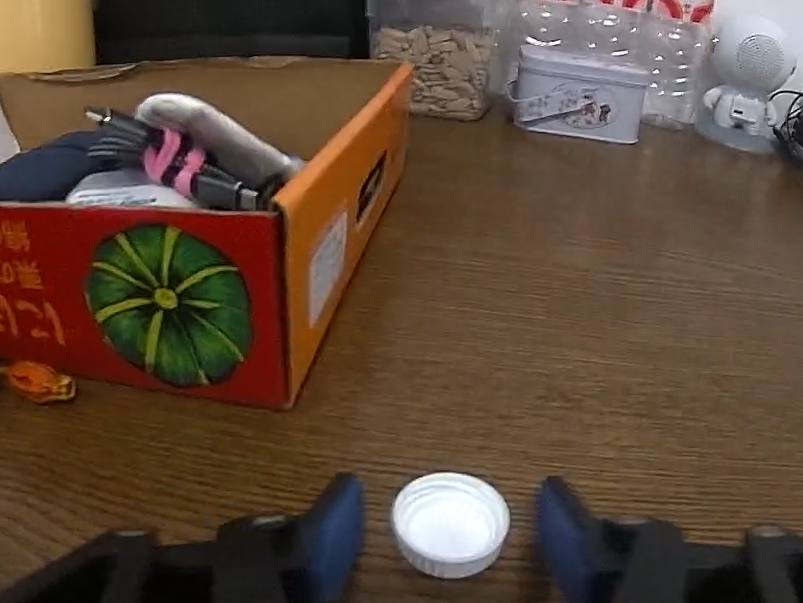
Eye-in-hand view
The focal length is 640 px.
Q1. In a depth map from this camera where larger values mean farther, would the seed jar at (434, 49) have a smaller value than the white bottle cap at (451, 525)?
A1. No.

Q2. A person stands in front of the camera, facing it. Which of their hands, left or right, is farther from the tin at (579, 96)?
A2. Right.

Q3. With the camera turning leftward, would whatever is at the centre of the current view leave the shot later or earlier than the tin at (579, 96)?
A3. Later.

